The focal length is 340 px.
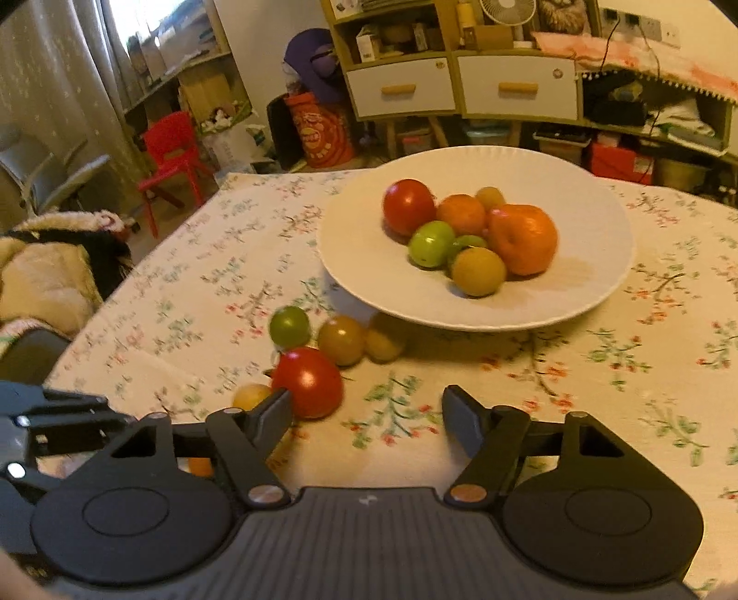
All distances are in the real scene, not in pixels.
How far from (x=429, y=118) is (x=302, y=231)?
3.095 ft

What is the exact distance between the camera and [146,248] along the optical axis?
132.6cm

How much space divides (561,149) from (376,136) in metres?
0.691

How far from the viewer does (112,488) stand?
0.142ft

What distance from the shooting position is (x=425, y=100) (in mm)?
943

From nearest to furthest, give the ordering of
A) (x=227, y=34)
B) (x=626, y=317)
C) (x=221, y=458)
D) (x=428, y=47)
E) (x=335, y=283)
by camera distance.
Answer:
(x=221, y=458) < (x=626, y=317) < (x=335, y=283) < (x=428, y=47) < (x=227, y=34)

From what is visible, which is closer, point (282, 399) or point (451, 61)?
point (282, 399)

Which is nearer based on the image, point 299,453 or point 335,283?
point 299,453

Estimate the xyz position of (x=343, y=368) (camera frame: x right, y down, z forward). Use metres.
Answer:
(-0.013, 0.030, 0.192)

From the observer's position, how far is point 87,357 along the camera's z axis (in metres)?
0.278

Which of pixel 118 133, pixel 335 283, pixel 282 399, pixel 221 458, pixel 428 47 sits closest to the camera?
pixel 221 458

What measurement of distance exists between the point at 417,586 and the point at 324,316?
0.198 meters

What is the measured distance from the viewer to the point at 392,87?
3.103 feet

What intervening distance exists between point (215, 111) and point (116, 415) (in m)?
1.677

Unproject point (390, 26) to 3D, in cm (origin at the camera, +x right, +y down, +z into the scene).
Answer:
(8.6, -100.3, 88.4)

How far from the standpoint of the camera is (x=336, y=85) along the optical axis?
1.088 m

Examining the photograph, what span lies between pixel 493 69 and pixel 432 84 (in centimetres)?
20.4

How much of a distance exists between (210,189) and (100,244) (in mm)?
1181

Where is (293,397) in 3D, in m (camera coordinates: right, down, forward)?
(-0.035, 0.040, 0.160)

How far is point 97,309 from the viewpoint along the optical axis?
442mm

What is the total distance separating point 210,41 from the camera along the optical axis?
1.260m

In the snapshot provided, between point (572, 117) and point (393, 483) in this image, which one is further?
point (572, 117)

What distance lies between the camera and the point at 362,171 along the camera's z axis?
380 mm
